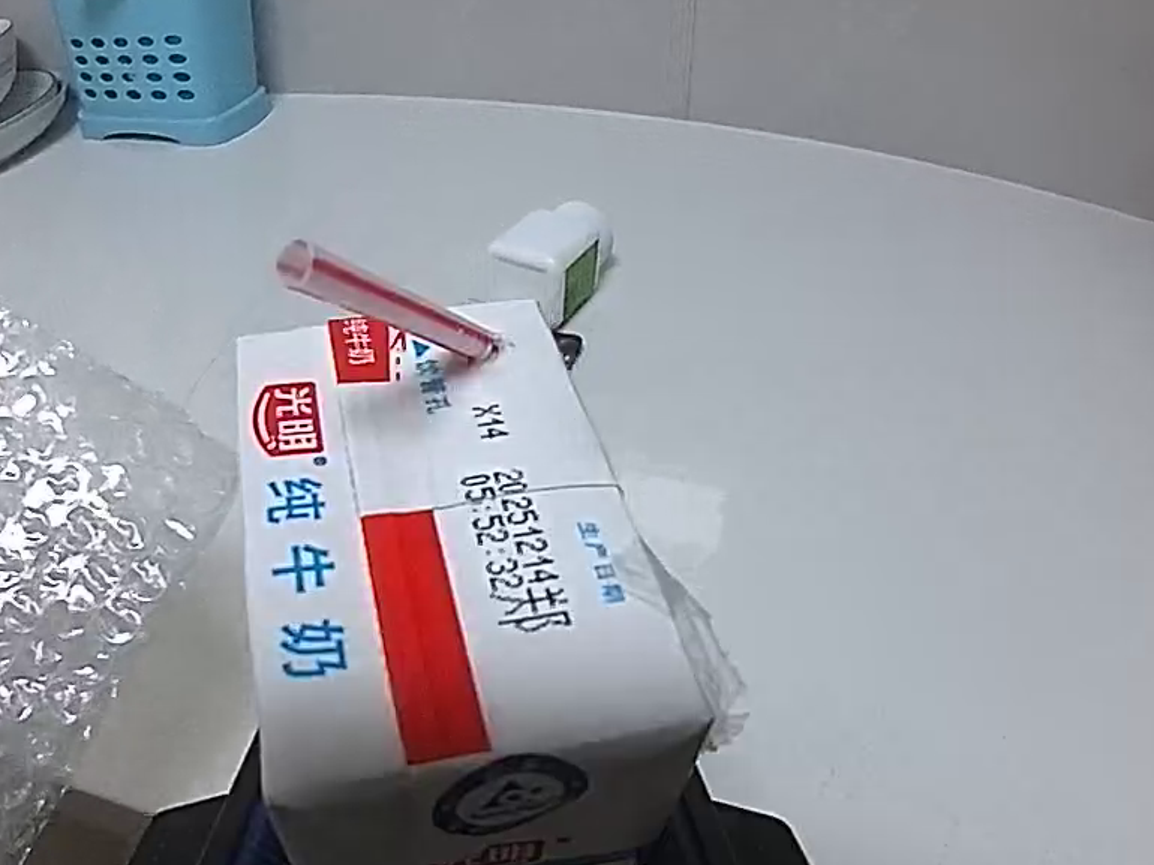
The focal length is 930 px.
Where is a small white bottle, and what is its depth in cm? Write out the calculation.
Location: (555, 260)
Edge pixels: (527, 214), (596, 291)
Apparent size = sqrt((596 - 527)^2 + (291 - 214)^2) = 103 px
Real size: about 4.9 cm
Depth = focal length * real size / apparent size = 930 * 4.9 / 103 = 44.2 cm
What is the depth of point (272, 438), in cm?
9.7
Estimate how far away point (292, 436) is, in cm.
9.7
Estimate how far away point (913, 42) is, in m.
0.508
